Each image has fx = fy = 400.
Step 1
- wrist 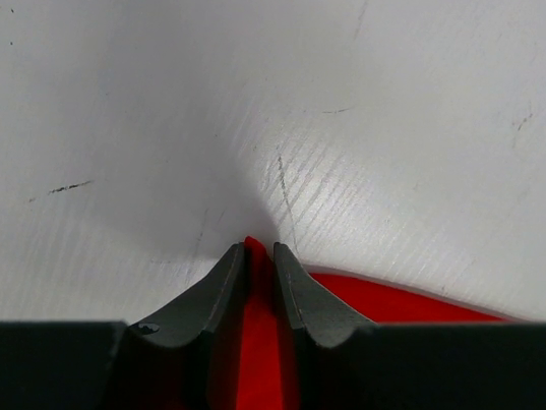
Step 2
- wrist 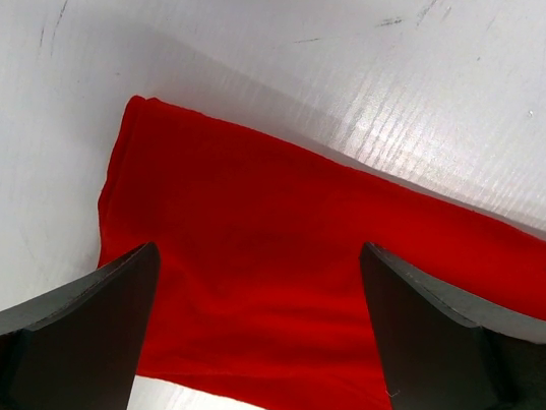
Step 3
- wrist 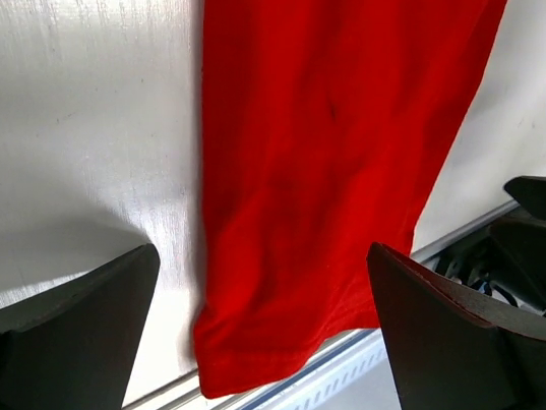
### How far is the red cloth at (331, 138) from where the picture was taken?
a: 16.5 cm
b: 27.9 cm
a

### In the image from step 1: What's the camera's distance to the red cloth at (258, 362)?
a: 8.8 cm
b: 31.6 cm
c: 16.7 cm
c

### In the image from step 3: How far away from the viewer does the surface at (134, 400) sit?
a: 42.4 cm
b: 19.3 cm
b

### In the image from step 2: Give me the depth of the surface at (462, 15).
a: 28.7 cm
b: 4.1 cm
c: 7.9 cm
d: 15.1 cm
d

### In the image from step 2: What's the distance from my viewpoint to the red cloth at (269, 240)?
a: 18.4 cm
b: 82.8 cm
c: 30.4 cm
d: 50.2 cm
a

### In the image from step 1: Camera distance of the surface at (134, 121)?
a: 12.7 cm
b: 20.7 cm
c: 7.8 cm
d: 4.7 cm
a

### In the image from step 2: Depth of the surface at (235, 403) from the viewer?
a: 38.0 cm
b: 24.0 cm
b

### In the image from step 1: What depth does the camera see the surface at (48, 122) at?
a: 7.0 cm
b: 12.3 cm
b

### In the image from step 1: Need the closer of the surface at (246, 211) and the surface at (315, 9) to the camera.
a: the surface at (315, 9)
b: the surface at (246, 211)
a

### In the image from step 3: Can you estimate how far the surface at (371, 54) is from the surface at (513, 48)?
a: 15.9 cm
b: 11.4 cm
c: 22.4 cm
a

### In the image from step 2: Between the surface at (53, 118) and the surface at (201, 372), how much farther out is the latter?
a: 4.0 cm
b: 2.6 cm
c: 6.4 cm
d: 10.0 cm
a

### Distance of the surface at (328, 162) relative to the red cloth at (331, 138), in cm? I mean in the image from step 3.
1.0 cm

